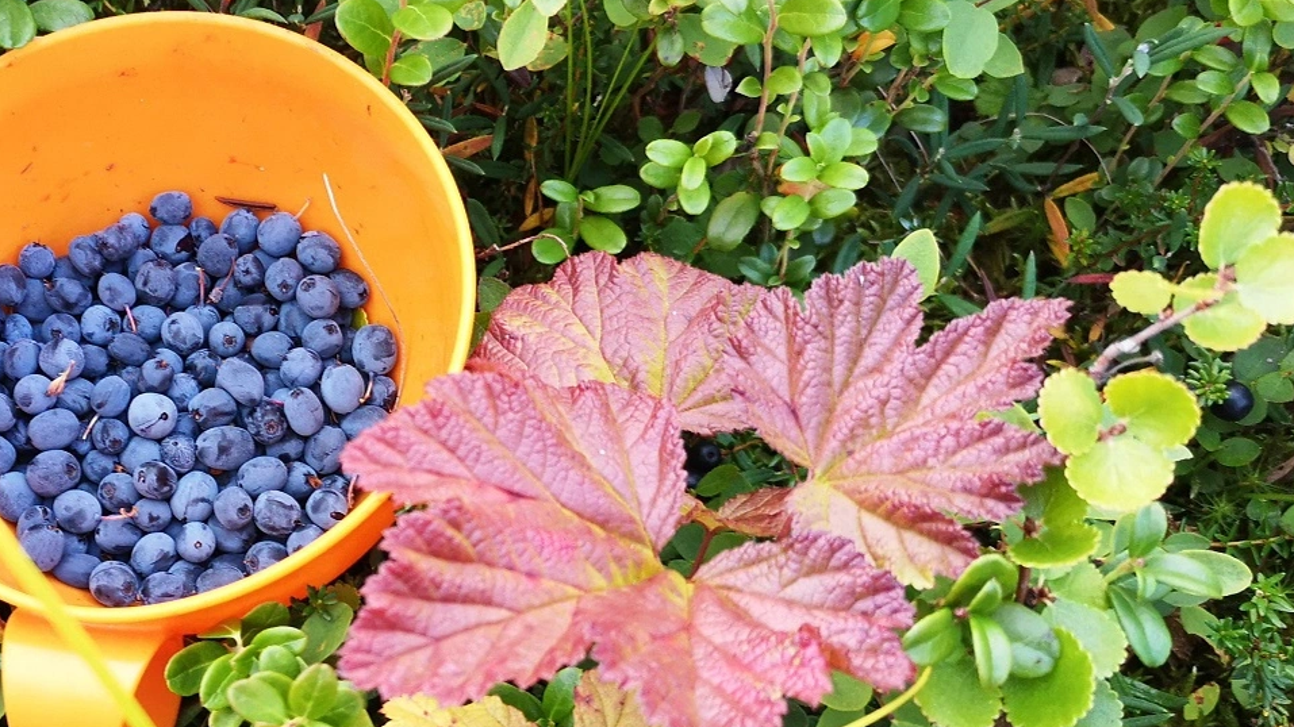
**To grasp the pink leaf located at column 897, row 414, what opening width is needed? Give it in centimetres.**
Close to 4.7 centimetres.

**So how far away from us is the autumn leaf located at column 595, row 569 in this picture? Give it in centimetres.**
Roughly 22.8 centimetres.

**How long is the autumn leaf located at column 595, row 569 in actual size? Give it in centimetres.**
Roughly 8.1 centimetres.

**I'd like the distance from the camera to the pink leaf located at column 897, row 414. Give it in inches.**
I'd say 9.5 inches.

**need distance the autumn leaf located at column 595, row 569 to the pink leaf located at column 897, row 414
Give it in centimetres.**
Best guess: 5.1 centimetres.

